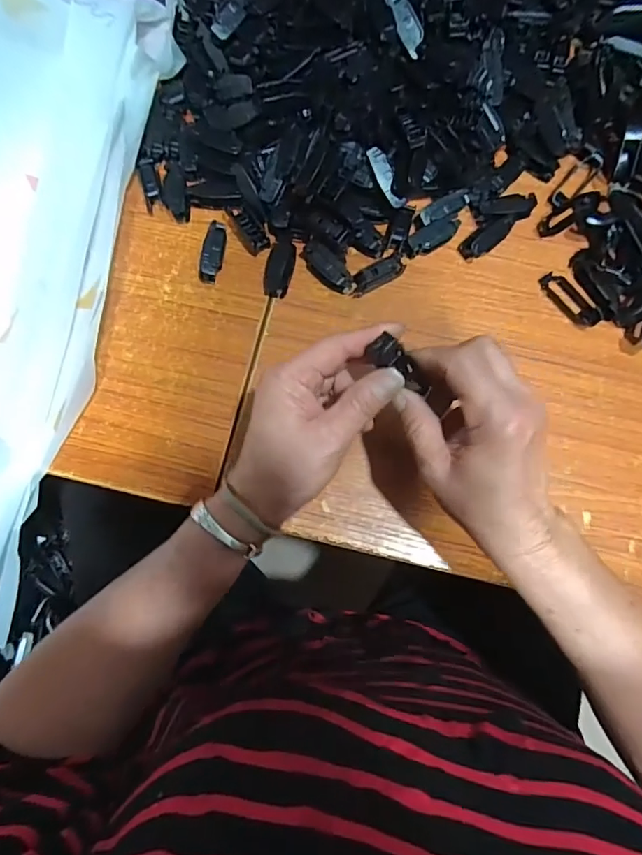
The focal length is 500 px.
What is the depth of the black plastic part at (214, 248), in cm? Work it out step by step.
Opposite edges: (218, 222), (206, 283)
Actual size ~ 5.2 cm
Apparent size = sqrt((218 - 206)**2 + (283 - 222)**2) = 62 px
Distance = focal length * actual size / apparent size = 500 * 5.2 / 62 = 41.9 cm
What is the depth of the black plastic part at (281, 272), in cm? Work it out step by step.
Opposite edges: (287, 240), (271, 298)
Actual size ~ 5.1 cm
Apparent size = sqrt((287 - 271)**2 + (298 - 240)**2) = 60 px
Distance = focal length * actual size / apparent size = 500 * 5.1 / 60 = 42.5 cm
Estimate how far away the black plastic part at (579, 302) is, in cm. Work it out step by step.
Opposite edges: (543, 275), (595, 326)
Actual size ~ 6.0 cm
Apparent size = sqrt((595 - 543)**2 + (326 - 275)**2) = 73 px
Distance = focal length * actual size / apparent size = 500 * 6.0 / 73 = 41.1 cm
